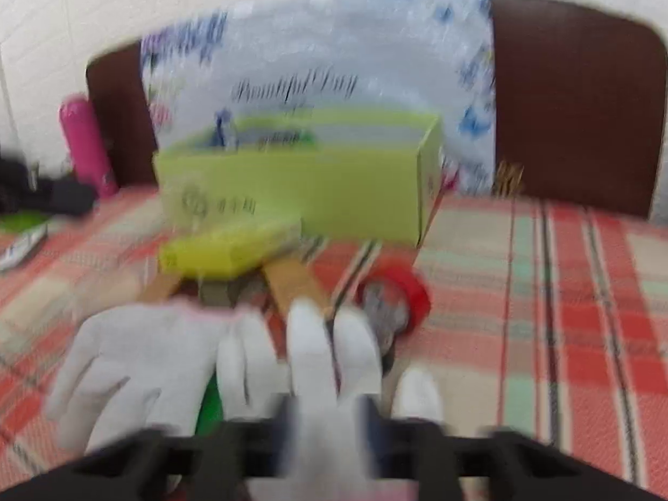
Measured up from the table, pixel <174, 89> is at fifteen centimetres.
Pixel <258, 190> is five centimetres above the table.
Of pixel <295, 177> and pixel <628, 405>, pixel <628, 405> is lower.
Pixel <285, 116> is nine centimetres above the table.
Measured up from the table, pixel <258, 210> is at three centimetres.
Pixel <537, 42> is eighteen centimetres above the table.
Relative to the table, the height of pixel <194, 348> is six centimetres.
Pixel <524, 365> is zero centimetres above the table.
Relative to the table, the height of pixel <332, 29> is nineteen centimetres.
